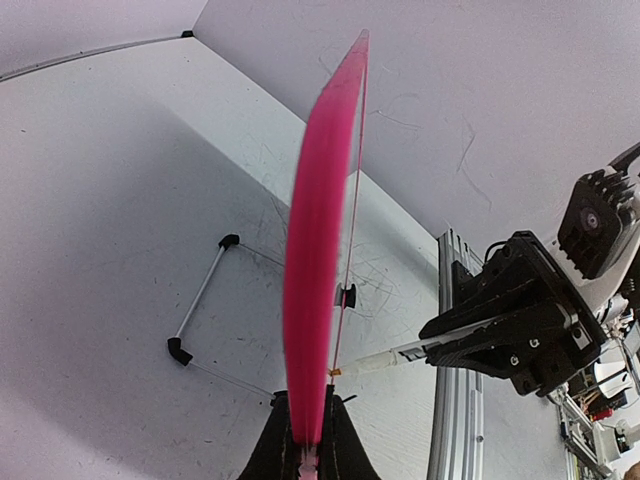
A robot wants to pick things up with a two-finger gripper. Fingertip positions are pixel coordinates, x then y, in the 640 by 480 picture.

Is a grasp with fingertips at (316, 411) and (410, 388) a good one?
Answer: No

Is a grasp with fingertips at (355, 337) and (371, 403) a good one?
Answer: Yes

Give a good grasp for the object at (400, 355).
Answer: [[355, 343], [370, 397]]

